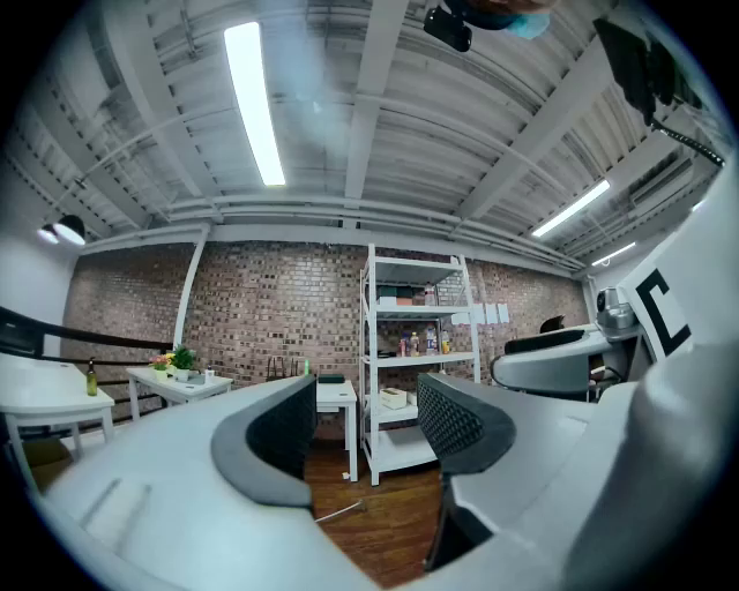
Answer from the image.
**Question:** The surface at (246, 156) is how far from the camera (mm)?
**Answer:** 1367 mm

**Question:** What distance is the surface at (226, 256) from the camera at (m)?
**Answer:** 1.835 m

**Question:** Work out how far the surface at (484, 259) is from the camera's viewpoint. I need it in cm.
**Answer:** 255.4 cm

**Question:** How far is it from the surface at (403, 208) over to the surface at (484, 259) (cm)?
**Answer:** 174.4 cm

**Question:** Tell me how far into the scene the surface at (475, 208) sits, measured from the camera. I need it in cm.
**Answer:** 190.2 cm

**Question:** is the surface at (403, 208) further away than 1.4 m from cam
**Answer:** yes

